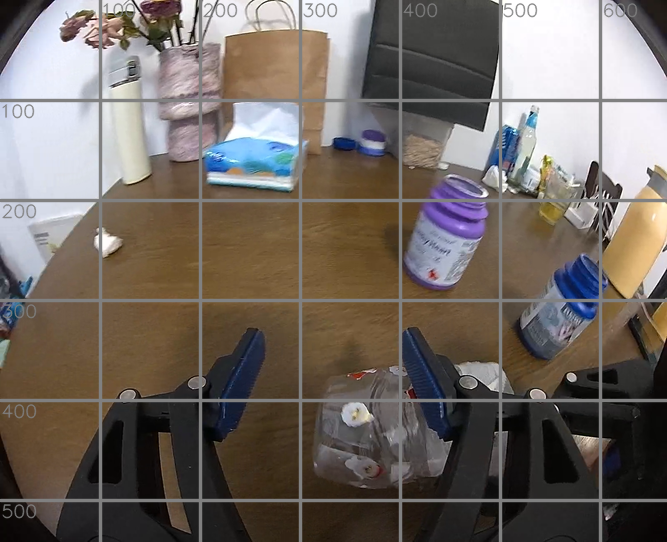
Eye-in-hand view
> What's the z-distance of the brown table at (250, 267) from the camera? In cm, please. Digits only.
22.6
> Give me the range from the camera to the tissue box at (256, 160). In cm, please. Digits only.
30.6
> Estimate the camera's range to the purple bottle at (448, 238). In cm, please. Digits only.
19.3
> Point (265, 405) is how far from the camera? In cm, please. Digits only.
13.8
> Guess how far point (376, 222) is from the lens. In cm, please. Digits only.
30.8
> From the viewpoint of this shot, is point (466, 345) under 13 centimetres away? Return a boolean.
False
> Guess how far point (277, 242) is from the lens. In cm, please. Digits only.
25.6
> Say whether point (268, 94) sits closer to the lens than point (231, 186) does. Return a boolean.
False
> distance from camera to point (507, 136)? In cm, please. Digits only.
51.4
